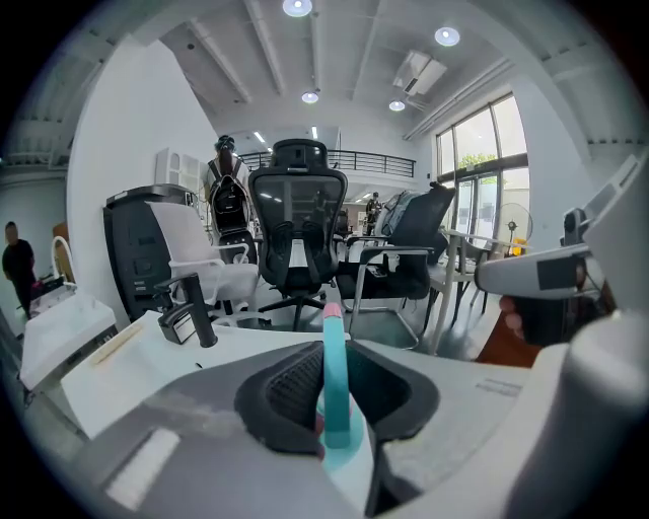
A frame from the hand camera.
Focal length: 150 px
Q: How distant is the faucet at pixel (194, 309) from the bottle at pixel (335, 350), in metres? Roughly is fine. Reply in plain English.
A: Measured in 3D, the distance from the bottle at pixel (335, 350) to the faucet at pixel (194, 309) is 0.33 metres.
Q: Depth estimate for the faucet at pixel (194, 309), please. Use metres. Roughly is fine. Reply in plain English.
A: Looking through the camera, the faucet at pixel (194, 309) is about 0.25 metres away.
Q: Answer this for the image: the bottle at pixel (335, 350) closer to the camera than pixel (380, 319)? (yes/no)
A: Yes
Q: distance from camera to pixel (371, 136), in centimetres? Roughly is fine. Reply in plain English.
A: In camera coordinates, pixel (371, 136) has a depth of 415 centimetres.
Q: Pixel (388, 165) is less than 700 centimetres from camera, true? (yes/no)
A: Yes
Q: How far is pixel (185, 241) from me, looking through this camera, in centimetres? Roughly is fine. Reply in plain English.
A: Pixel (185, 241) sits 66 centimetres from the camera.
